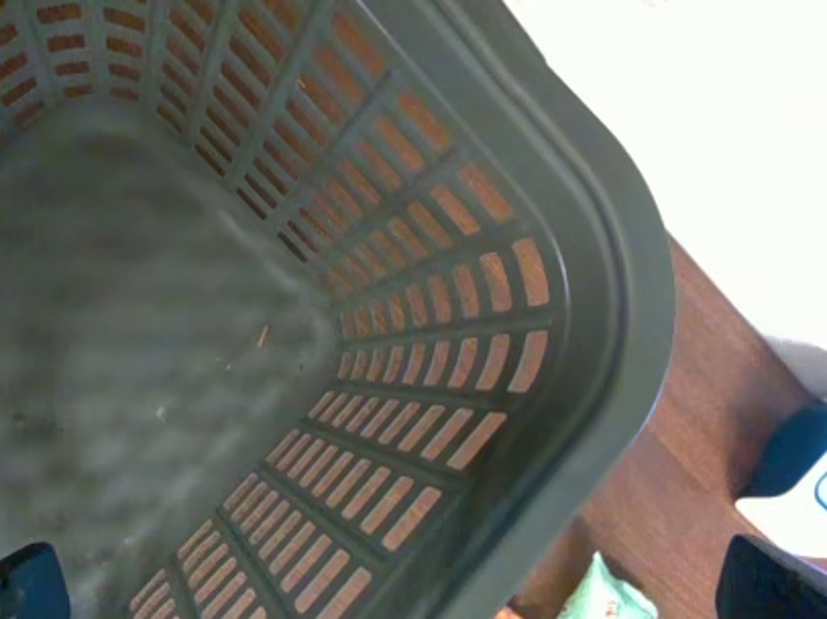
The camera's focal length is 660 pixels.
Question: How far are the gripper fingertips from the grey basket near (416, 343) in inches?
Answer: 9.9 inches

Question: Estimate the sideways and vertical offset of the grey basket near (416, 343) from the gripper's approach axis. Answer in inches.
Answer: 0.4 inches right / 3.1 inches down

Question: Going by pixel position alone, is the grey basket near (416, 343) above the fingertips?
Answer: yes

